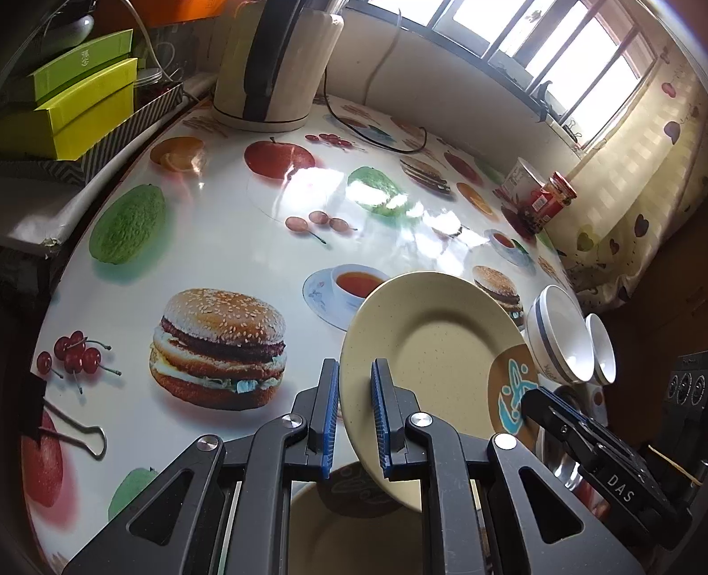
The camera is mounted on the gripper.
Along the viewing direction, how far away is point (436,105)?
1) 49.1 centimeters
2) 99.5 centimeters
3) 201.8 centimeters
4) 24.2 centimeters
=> 1) 49.1 centimeters
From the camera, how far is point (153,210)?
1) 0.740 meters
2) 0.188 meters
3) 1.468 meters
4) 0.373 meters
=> 2) 0.188 meters
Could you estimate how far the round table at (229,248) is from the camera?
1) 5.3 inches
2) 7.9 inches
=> 2) 7.9 inches
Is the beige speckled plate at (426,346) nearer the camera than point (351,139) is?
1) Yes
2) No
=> 1) Yes
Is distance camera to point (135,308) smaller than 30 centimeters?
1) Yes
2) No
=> 1) Yes
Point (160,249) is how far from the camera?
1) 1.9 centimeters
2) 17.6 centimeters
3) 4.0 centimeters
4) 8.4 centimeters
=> 2) 17.6 centimeters
